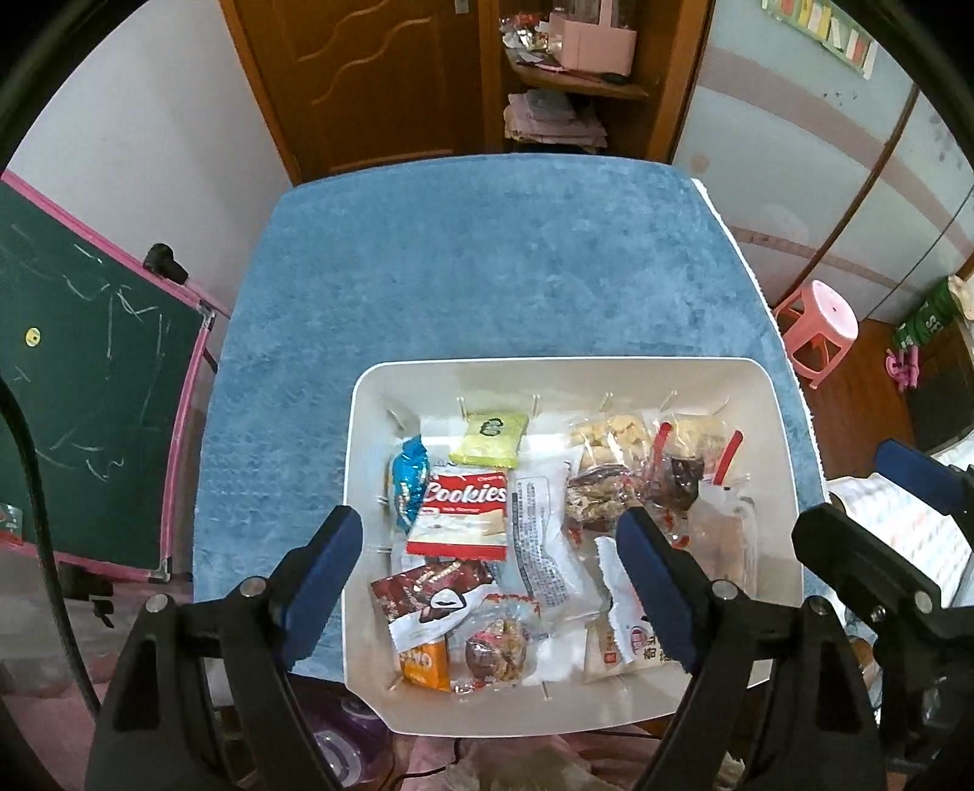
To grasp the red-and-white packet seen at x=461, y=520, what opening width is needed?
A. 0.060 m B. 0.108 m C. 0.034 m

A

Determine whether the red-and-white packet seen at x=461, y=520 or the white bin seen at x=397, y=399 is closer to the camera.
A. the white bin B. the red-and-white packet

B

